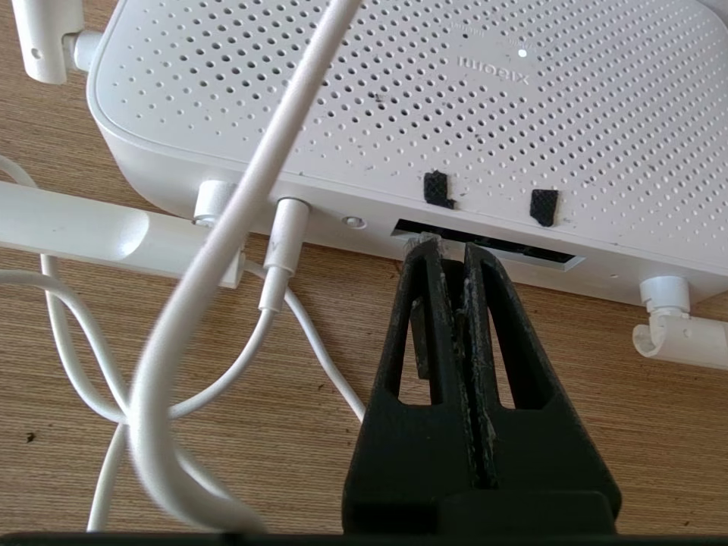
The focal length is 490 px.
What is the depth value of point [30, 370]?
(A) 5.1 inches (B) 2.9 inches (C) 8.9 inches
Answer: (A) 5.1 inches
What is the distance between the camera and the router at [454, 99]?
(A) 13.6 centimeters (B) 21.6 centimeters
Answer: (A) 13.6 centimeters
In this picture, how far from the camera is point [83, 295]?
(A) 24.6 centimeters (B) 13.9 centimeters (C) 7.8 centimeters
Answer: (B) 13.9 centimeters
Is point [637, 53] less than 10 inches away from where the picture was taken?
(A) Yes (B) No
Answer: (A) Yes
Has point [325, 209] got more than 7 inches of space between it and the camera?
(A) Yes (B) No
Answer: (B) No
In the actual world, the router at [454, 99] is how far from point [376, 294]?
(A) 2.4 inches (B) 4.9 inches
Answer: (A) 2.4 inches
